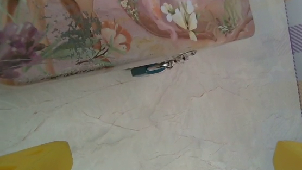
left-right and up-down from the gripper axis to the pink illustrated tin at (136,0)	2.1 centimetres to the left and 5.5 centimetres up
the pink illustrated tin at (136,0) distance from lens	12.6 centimetres
